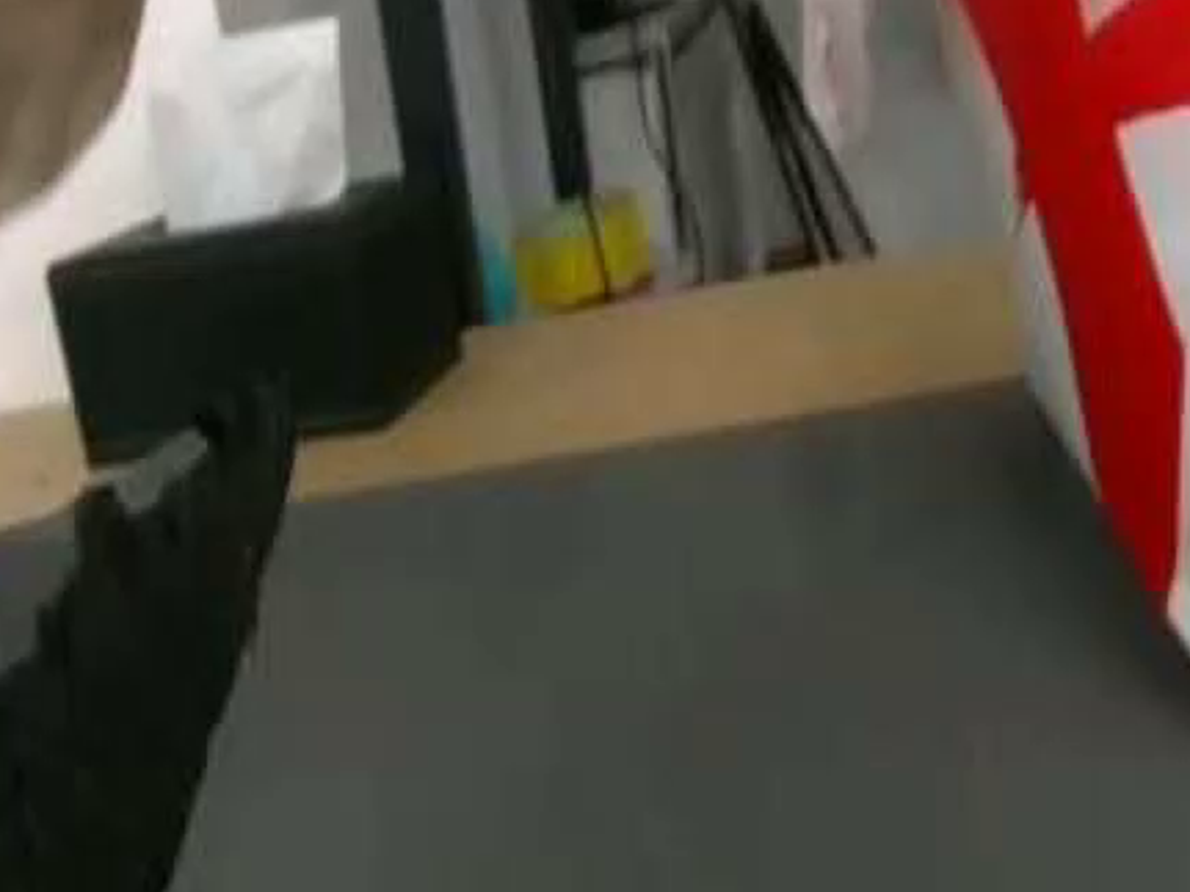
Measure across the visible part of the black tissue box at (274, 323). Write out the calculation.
Actual size ≈ 22.8 cm
Edges: (66, 363), (454, 289)
Size in pixels = √((454 − 66)² + (363 − 289)²) = 395 px
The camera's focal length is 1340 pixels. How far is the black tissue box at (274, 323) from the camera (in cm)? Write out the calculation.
Distance = focal length × actual size ÷ size in pixels = 1340 × 22.8 ÷ 395 = 77.3 cm
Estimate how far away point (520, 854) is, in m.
0.40
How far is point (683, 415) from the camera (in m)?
0.69
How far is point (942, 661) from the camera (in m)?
0.45
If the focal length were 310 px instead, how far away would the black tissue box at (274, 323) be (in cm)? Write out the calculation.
Distance = focal length × actual size ÷ size in pixels = 310 × 22.8 ÷ 395 = 17.9 cm
